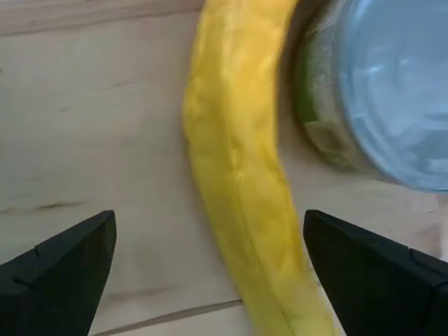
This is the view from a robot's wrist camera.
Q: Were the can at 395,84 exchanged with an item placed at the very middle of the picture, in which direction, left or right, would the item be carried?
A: right
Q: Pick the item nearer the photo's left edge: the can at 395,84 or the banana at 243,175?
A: the banana
